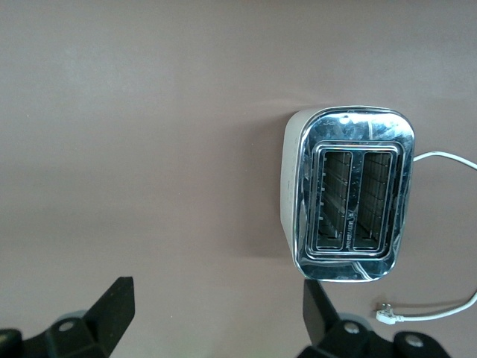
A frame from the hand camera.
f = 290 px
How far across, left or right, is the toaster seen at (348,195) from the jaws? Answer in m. right by 0.158
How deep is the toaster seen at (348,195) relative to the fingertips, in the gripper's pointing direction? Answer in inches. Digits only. 8.8
